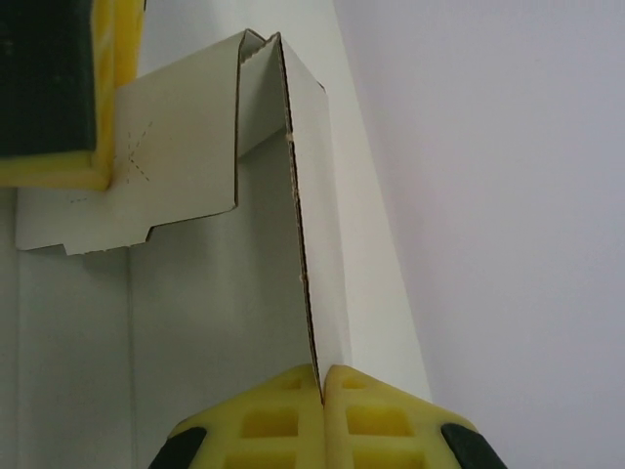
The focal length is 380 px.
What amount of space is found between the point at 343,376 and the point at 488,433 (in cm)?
58.2

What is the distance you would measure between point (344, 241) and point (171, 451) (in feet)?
1.029

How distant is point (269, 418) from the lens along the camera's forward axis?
2.84 inches

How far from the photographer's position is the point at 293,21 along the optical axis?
0.343m

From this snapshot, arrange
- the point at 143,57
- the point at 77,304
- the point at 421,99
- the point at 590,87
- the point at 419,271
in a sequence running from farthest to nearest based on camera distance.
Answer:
1. the point at 419,271
2. the point at 421,99
3. the point at 590,87
4. the point at 143,57
5. the point at 77,304

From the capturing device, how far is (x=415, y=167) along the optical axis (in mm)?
466

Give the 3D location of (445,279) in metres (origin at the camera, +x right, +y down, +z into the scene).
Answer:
(0.171, 0.059, 0.496)

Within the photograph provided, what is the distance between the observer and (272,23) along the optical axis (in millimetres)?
309

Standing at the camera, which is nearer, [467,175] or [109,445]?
[109,445]

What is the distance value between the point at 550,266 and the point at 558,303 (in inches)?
1.90

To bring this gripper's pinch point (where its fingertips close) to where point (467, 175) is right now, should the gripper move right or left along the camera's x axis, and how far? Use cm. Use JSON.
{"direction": "right", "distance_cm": 17.7}

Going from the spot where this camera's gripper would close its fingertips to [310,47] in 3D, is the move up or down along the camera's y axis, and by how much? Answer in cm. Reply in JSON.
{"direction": "up", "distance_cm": 21.6}

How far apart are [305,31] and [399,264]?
0.997 ft

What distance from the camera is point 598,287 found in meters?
0.422

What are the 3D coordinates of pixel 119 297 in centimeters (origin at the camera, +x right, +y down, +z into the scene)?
(-8.3, 2.7, 16.1)

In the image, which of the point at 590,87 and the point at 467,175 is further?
the point at 467,175

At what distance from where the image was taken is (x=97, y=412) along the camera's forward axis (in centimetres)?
14.6

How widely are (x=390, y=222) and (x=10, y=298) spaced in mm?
425

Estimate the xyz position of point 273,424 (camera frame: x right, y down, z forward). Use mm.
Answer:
(-8, 36, 72)

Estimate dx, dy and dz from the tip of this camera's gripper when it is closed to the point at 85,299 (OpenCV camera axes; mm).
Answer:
(-91, -10, 55)

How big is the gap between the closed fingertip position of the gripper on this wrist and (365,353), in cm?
29.5

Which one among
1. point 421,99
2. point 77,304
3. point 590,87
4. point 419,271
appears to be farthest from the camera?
point 419,271

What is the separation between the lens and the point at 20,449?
0.123 meters

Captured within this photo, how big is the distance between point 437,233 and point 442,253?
28 mm

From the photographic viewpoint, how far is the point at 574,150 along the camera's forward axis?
390 millimetres

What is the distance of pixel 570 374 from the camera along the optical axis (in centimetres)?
46.8
